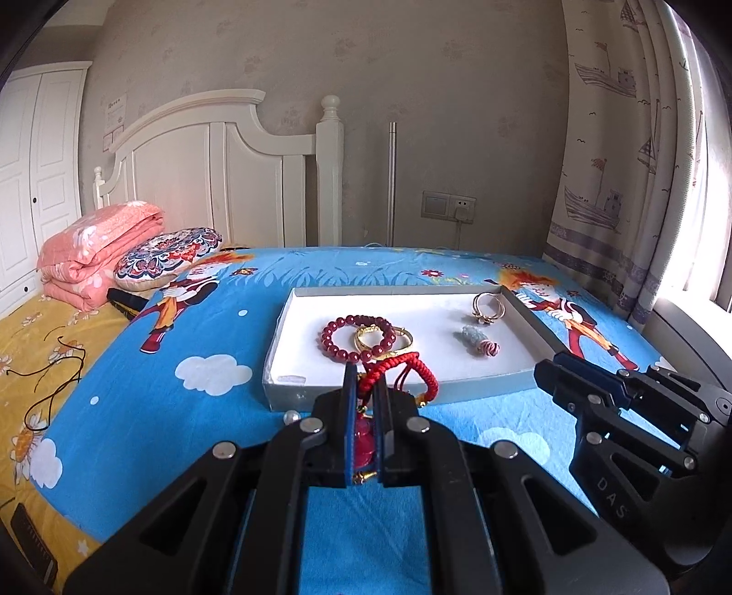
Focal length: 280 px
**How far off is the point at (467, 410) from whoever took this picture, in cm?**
21.9 cm

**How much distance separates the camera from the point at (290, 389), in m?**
0.201 m

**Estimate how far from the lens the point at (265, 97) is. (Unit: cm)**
77.5 cm

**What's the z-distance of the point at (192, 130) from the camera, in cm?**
81.3 cm

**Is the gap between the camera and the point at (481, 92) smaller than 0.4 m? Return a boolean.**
false

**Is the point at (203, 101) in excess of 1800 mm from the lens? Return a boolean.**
false

